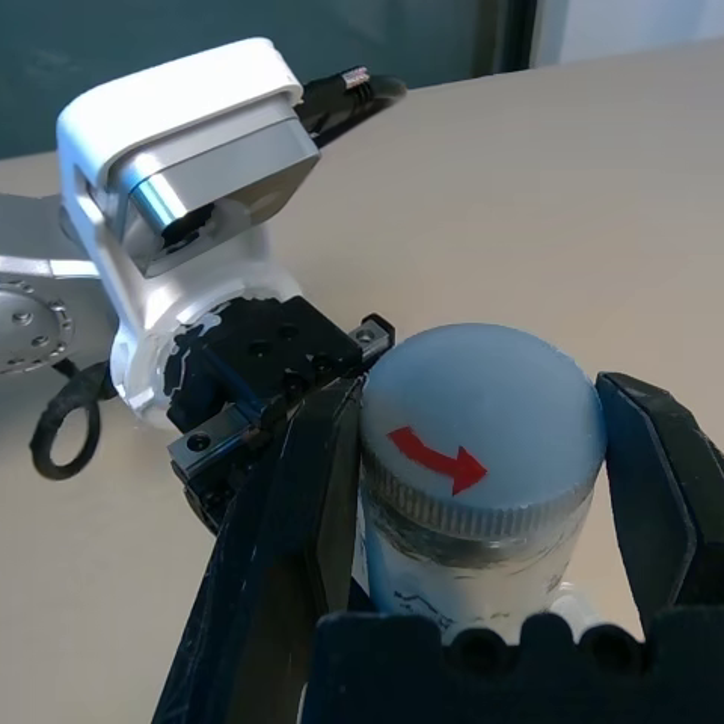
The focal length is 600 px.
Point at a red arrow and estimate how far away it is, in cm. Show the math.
Pixel: (438, 457)
Edges: (406, 427), (474, 484)
Span in the image = √((474 - 406)² + (484 - 427)²) = 89 px
Real span ≈ 1.7 cm
Distance = focal length × real span / span in the image = 600 × 1.7 / 89 = 11.5 cm
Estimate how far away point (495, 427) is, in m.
0.12
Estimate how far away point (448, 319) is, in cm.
44.7
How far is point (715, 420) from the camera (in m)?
0.39
